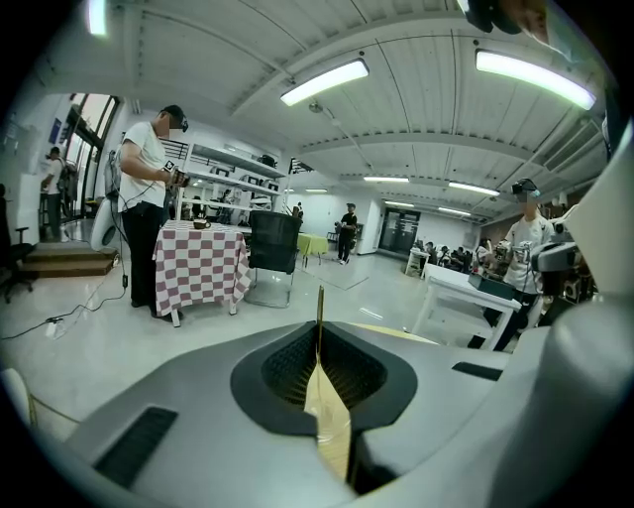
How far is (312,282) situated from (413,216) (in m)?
5.229

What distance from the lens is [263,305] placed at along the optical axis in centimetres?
154.3

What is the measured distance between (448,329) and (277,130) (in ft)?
14.194

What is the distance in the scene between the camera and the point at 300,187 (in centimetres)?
585.1

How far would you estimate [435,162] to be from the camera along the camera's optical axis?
265.0 centimetres

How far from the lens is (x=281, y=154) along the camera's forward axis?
329.1 cm

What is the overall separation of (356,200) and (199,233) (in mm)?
5206

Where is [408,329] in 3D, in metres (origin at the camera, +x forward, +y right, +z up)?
(1.534, 1.108, -0.975)

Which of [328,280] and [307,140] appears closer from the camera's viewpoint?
[328,280]

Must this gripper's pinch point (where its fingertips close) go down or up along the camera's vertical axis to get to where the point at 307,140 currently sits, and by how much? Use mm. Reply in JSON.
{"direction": "up", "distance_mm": 2789}

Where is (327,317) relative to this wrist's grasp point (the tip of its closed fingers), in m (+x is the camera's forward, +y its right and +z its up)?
(1.512, 0.099, -0.712)

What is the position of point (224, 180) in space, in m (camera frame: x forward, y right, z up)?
(2.099, -1.549, 1.162)

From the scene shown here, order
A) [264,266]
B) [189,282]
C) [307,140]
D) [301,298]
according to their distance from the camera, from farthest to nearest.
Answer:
1. [307,140]
2. [301,298]
3. [264,266]
4. [189,282]

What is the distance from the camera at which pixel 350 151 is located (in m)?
3.343

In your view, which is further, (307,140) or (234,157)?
(307,140)

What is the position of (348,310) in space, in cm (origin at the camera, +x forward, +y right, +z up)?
(184.2, 39.2, -77.9)

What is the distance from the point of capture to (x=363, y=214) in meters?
5.282

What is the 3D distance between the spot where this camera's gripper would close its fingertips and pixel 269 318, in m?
1.468

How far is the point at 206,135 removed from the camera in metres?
4.781

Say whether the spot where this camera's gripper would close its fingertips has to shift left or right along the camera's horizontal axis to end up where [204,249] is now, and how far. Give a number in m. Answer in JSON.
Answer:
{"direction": "left", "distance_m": 0.843}

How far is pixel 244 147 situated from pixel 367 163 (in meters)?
6.808

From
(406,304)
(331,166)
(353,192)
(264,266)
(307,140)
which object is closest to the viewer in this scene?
(264,266)

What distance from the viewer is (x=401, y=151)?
2.743 metres

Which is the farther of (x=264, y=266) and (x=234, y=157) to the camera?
(x=234, y=157)

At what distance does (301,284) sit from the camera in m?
2.337

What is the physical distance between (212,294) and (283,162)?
348.7 centimetres

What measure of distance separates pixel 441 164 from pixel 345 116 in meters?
2.490
